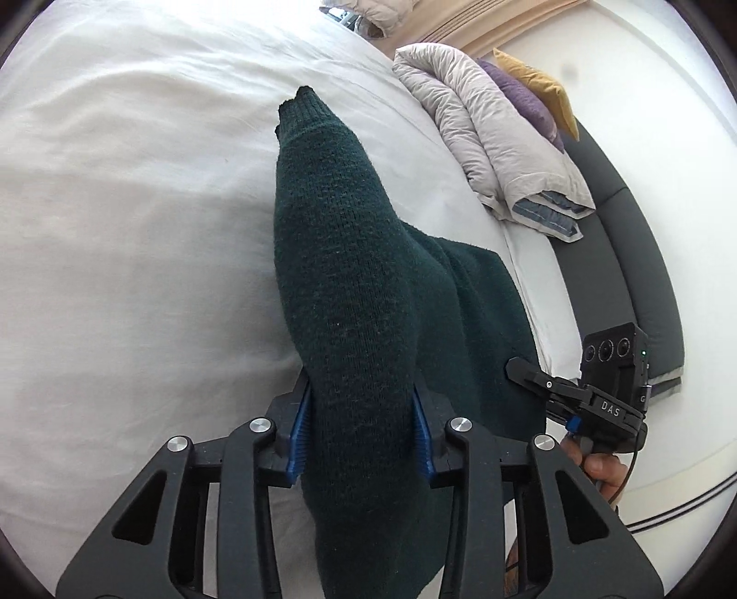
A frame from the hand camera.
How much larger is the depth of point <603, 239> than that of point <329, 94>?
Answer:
26.0 inches
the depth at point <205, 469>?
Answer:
2.7 inches
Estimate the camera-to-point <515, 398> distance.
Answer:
9.3 inches
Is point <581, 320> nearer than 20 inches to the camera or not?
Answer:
Nope
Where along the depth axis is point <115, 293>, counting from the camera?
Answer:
4.1 inches
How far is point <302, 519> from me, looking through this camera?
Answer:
4.9 inches
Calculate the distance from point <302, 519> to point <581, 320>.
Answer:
56.2 inches
